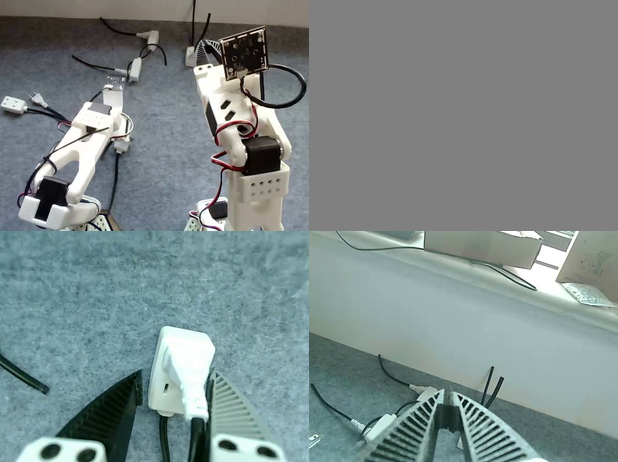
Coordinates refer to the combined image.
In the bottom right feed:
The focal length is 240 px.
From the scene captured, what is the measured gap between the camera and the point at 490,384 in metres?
0.522

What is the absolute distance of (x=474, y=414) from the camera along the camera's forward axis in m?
0.110

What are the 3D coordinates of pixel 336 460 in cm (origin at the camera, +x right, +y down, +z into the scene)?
(-18.6, 16.7, 35.2)

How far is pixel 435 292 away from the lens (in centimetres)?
43.8

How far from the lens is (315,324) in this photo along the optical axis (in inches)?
21.82

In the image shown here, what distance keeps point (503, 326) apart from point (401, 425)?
0.359 metres

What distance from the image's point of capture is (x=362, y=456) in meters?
0.086

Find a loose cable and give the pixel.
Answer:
[507,273]

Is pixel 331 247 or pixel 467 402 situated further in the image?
pixel 331 247

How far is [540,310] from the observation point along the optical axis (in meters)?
0.405

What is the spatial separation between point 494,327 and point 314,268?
0.369m

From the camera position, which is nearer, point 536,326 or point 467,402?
point 467,402

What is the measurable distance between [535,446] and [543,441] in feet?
0.081

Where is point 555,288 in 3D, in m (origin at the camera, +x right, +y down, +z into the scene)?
(0.152, -0.096, 0.392)

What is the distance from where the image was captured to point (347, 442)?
378 millimetres

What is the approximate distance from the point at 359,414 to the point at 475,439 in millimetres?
389

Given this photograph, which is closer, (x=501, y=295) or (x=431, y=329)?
(x=501, y=295)

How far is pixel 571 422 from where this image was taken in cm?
51.9
